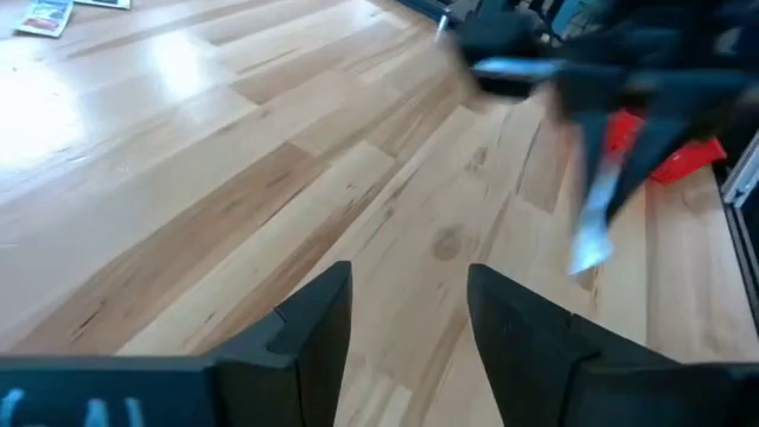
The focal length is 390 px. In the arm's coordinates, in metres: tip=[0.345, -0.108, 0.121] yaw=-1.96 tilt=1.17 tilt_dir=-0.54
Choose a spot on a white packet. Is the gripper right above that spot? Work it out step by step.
White packet: at (43, 21)
Going straight down, the gripper lands at: (323, 418)
Gap right in the picture: about -0.279 m
Gap up in the picture: about 0.289 m
Picture right, in the arm's axes = (cos(yaw), sin(yaw)) = (cos(-1.96), sin(-1.96)) = (-0.379, -0.925)
Picture up, in the arm's axes = (-sin(yaw), cos(yaw)) = (0.925, -0.379)
Move = gap right * picture right + gap up * picture up = -0.279 * (-0.379, -0.925) + 0.289 * (0.925, -0.379) = (0.373, 0.149) m
Goal = tip + move = (0.345, -0.108) + (0.373, 0.149) = (0.718, 0.041) m
Distance to move = sqrt(0.373^2 + 0.149^2) = 0.402 m
Lined up (within 0.02 m)? 0.402 >= 0.02, so no
